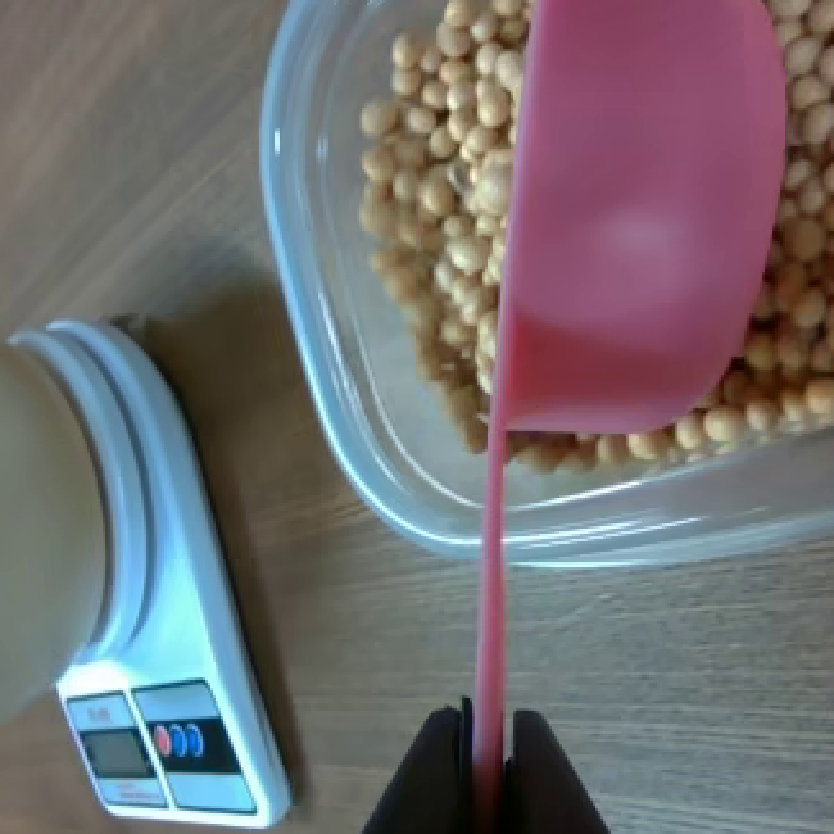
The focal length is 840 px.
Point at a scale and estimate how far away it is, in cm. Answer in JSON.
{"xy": [157, 691], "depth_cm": 33.6}
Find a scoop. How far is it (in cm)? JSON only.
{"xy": [647, 150], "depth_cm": 10.4}
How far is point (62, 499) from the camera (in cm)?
28.6
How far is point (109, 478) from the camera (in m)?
0.303
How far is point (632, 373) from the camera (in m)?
0.116
